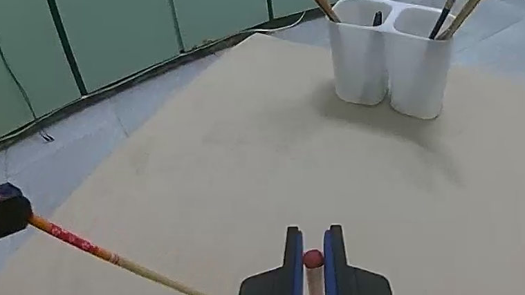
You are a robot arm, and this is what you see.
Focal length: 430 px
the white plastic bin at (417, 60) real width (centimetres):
7
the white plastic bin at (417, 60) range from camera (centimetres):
47
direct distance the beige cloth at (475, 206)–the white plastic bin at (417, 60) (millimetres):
175
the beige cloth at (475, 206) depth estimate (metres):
0.41
